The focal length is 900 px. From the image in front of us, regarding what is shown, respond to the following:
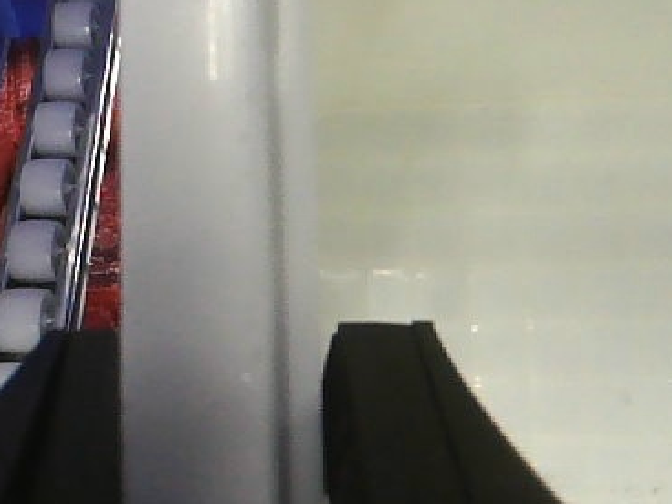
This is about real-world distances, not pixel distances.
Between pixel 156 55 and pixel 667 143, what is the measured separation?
0.245 meters

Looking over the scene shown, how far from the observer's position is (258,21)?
10.2 centimetres

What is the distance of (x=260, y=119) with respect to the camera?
0.327ft

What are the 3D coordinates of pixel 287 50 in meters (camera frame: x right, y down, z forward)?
(-0.006, -0.024, 0.106)

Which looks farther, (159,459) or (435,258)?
(435,258)

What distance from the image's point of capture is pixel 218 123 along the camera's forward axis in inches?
3.84

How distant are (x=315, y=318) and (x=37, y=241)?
0.371m

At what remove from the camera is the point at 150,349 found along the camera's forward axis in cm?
9.2

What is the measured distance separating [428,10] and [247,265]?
14.3 centimetres

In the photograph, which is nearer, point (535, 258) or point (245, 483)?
point (245, 483)

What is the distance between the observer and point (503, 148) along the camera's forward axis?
0.298 metres

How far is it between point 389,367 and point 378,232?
20.0 centimetres

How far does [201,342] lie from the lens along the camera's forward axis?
94 millimetres

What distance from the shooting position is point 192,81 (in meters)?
0.098

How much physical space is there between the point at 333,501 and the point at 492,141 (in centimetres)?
21.3

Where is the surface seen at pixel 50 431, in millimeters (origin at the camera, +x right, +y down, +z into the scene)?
(-30, 19, 93)

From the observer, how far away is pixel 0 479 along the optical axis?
0.266ft

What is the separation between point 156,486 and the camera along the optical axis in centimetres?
8.7

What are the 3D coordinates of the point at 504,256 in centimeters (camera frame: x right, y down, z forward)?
(5.4, 0.1, 29.8)

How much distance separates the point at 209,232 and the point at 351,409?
0.024m
